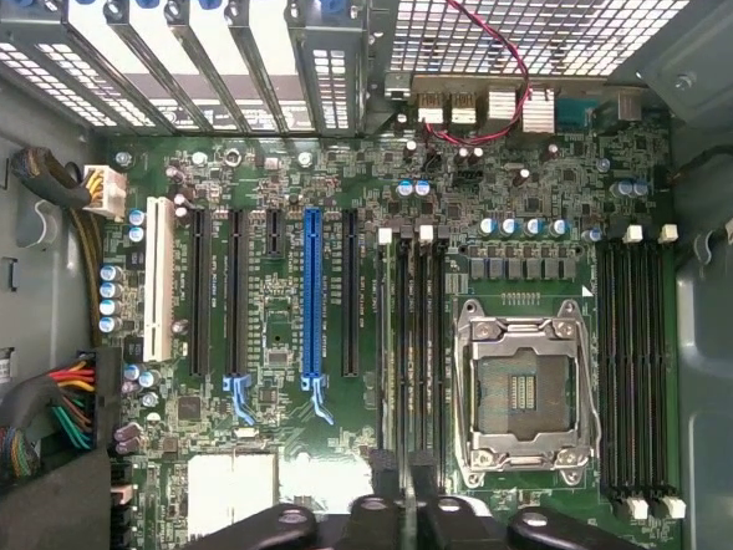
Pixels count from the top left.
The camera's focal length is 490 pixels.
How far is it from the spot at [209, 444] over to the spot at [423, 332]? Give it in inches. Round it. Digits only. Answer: 5
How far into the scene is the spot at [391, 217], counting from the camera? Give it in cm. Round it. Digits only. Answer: 28
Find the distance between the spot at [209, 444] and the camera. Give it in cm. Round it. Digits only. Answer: 27
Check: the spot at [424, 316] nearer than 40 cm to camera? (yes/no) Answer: yes
